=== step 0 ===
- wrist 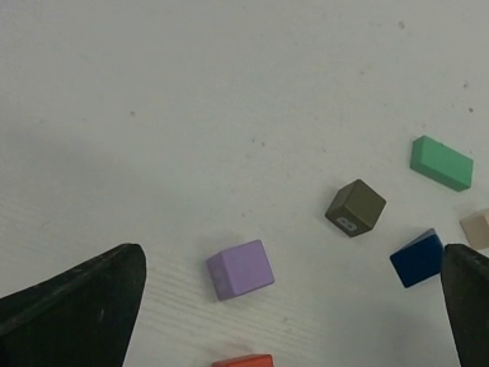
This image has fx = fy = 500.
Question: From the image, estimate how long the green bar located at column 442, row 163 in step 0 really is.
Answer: 61 millimetres

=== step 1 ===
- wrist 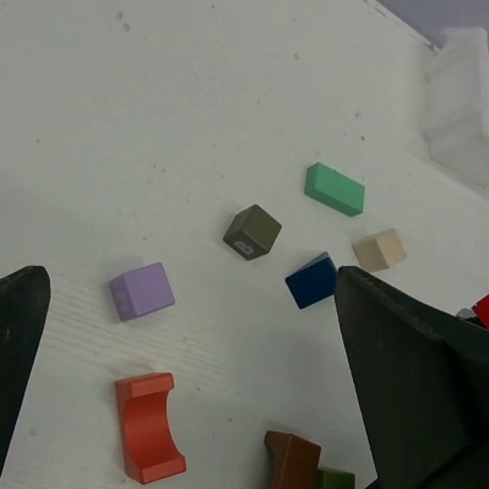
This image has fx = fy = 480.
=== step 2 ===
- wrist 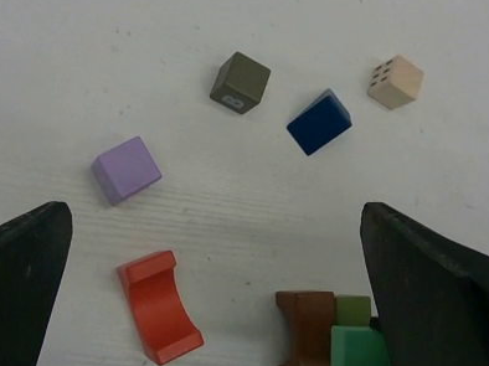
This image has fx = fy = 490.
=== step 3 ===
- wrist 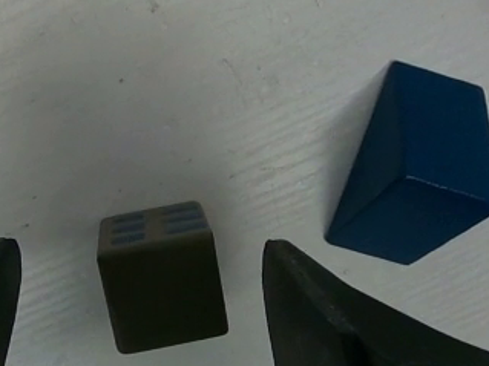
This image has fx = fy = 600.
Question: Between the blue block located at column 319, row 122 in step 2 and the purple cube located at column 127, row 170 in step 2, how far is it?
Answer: 154 millimetres

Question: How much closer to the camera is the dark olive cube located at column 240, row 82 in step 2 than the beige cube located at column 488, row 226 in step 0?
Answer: 91 millimetres

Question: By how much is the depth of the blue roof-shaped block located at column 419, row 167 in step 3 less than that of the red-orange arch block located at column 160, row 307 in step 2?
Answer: 146 millimetres

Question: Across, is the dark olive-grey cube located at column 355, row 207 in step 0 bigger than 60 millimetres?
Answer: nope

